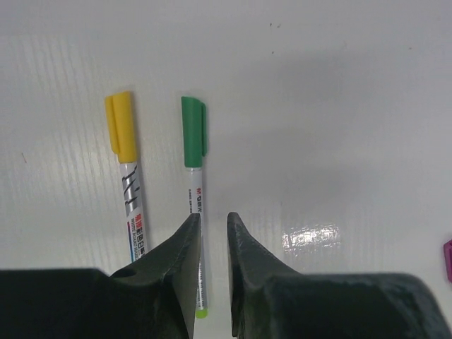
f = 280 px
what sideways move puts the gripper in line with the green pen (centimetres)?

1.2 cm to the left

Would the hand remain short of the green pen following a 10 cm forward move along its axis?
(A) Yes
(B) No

B

